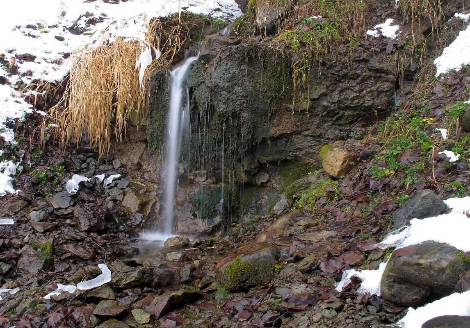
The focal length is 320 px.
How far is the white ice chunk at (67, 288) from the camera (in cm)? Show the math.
Edges: (57, 287), (76, 289)
Actual size: about 18.5 cm
Apparent size = sqrt((76 - 57)^2 + (289 - 287)^2) = 19 px
Depth = focal length * actual size / apparent size = 320 * 18.5 / 19 = 311.6 cm
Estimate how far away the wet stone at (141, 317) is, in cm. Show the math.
Edges: (132, 314), (151, 314)
Actual size: about 16.5 cm
Apparent size = 151 - 132 = 19 px
Depth = focal length * actual size / apparent size = 320 * 16.5 / 19 = 277.9 cm
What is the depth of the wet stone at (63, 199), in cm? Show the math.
Edges: (51, 204), (69, 195)
Actual size: about 28.9 cm
Apparent size = sqrt((69 - 51)^2 + (204 - 195)^2) = 20 px
Depth = focal length * actual size / apparent size = 320 * 28.9 / 20 = 462.4 cm
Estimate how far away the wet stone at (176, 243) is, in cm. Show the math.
Edges: (164, 242), (189, 242)
Actual size: about 35.9 cm
Apparent size = 189 - 164 = 25 px
Depth = focal length * actual size / apparent size = 320 * 35.9 / 25 = 459.5 cm
